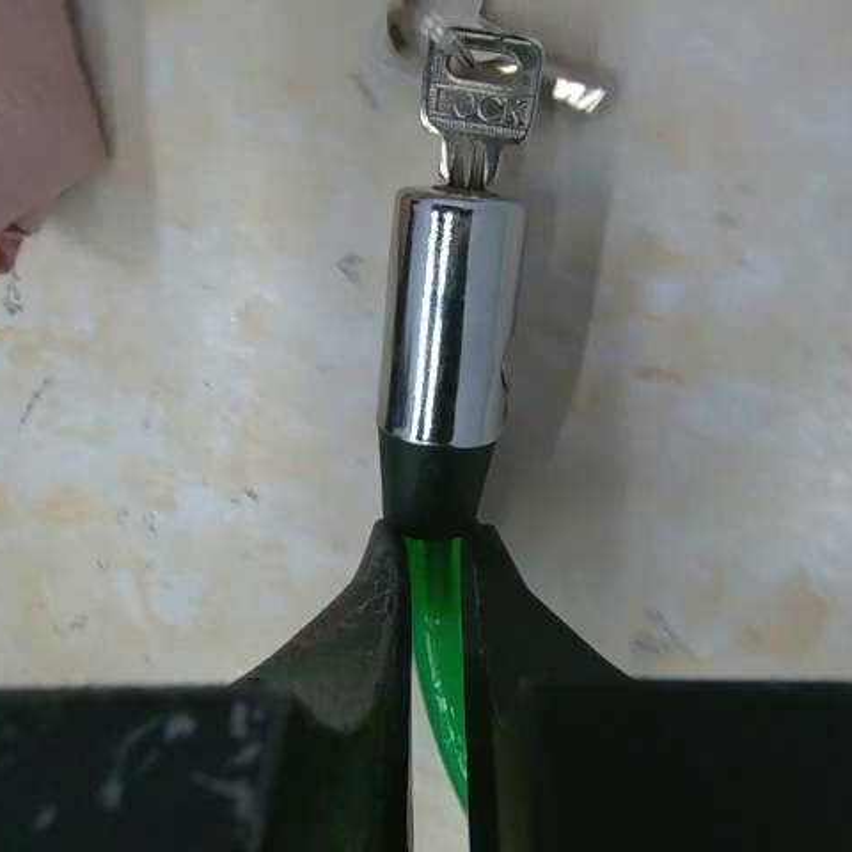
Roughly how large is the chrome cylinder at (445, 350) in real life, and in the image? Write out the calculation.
True size ≈ 4.0 cm
Edge pixels: (436, 444), (463, 192)
Size in pixels = √((463 - 436)² + (444 - 192)²) = 253 px
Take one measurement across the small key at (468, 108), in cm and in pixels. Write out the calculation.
True size ≈ 1.7 cm
Edge pixels: (423, 103), (532, 116)
Size in pixels = √((532 - 423)² + (116 - 103)²) = 110 px
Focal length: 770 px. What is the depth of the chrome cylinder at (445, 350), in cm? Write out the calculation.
Distance from the camera = focal length · true size / size in pixels = 770 · 4.0 / 253 = 12.2 cm
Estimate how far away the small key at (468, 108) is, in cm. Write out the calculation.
Distance from the camera = focal length · true size / size in pixels = 770 · 1.7 / 110 = 11.9 cm
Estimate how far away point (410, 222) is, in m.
0.119
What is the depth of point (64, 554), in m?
0.183
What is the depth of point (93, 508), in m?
0.177
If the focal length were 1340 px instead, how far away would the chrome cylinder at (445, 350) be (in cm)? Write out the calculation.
Distance from the camera = focal length · true size / size in pixels = 1340 · 4.0 / 253 = 21.2 cm
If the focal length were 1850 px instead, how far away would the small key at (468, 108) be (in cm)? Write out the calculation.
Distance from the camera = focal length · true size / size in pixels = 1850 · 1.7 / 110 = 28.6 cm
